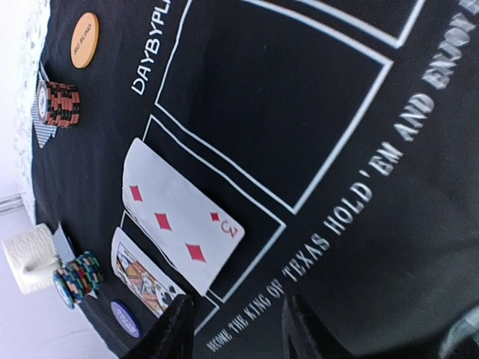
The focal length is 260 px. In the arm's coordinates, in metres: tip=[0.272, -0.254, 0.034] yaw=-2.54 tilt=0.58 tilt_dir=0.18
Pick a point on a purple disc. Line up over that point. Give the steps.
Purple disc: pixel (123, 315)
Going straight down, the gripper lands at: (267, 273)
Offset right in the picture ≈ -0.156 m
Offset up in the picture ≈ -0.119 m
Picture right, in the arm's axes = (cos(yaw), sin(yaw)) = (cos(-2.54), sin(-2.54)) = (-0.824, -0.566)
Picture up, in the arm's axes = (-sin(yaw), cos(yaw)) = (0.566, -0.824)
Move = offset right · picture right + offset up · picture up = -0.156 · (-0.824, -0.566) + (-0.119) · (0.566, -0.824) = (0.061, 0.186) m
New position = tip + move = (0.272, -0.254) + (0.061, 0.186) = (0.333, -0.068) m
Length of the move = √(0.061² + 0.186²) = 0.196 m
Already lined up (within 0.02 m)? 0.196 ≥ 0.02, so no
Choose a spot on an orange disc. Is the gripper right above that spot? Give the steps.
Orange disc: pixel (87, 29)
Going straight down, the gripper lands at: (267, 273)
Offset right in the picture ≈ -0.154 m
Offset up in the picture ≈ 0.153 m
Picture right, in the arm's axes = (cos(yaw), sin(yaw)) = (cos(-2.54), sin(-2.54)) = (-0.824, -0.566)
Picture up, in the arm's axes = (-sin(yaw), cos(yaw)) = (0.566, -0.824)
Move = offset right · picture right + offset up · picture up = -0.154 · (-0.824, -0.566) + 0.153 · (0.566, -0.824) = (0.213, -0.039) m
New position = tip + move = (0.272, -0.254) + (0.213, -0.039) = (0.485, -0.293) m
Length of the move = √(0.213² + (-0.039)²) = 0.217 m
Lined up (within 0.02 m)? 0.217 ≥ 0.02, so no
